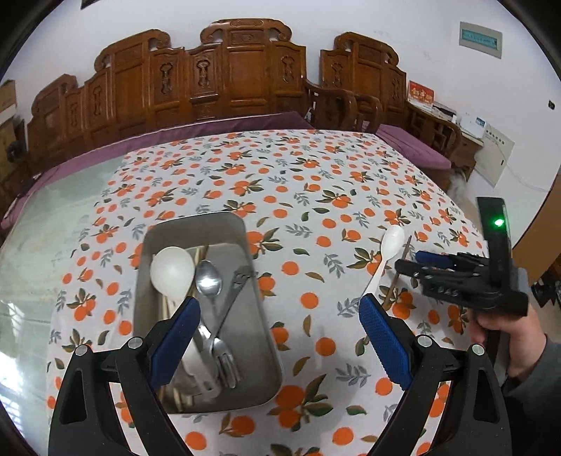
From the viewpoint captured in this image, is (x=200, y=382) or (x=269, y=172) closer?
(x=200, y=382)

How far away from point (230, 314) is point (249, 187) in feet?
0.781

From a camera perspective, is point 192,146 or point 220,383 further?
point 192,146

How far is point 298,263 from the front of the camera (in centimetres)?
27.2

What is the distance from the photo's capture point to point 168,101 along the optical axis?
0.914 metres

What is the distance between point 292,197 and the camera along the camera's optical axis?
36.8 cm

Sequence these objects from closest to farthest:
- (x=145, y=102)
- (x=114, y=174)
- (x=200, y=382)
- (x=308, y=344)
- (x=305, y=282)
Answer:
(x=200, y=382) < (x=308, y=344) < (x=305, y=282) < (x=114, y=174) < (x=145, y=102)

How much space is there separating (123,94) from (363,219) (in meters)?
1.410

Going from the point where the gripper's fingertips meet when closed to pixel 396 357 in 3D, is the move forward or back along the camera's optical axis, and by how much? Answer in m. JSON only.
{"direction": "back", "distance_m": 0.061}

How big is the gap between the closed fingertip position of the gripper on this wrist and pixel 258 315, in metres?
0.104

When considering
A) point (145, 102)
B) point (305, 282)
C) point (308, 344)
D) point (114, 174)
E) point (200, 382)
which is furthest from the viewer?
point (145, 102)

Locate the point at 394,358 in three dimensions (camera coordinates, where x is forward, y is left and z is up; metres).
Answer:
(0.070, -0.048, -0.050)

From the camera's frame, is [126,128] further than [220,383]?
Yes

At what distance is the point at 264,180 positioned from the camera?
401 millimetres

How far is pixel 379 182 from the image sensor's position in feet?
1.421

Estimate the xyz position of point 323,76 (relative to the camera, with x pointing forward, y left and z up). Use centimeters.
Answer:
(104.0, -27.0, 100.3)

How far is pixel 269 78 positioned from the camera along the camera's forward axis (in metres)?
0.986

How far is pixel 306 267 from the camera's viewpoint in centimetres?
26.9

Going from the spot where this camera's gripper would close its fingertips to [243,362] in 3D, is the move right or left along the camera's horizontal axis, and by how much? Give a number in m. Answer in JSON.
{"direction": "left", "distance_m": 0.036}

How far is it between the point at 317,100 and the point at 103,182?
3.234 feet

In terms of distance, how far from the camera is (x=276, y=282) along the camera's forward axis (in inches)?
9.90

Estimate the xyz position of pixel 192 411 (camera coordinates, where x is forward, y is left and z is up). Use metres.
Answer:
(0.140, 0.082, -0.161)

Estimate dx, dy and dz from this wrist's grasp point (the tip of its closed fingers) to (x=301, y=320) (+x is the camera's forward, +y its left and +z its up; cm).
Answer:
(9.0, -2.3, -5.3)

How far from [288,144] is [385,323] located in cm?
53.2

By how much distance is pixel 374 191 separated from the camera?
40.2cm

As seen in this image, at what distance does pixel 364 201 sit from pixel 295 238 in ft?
0.545

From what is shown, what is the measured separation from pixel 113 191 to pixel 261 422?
0.503 m
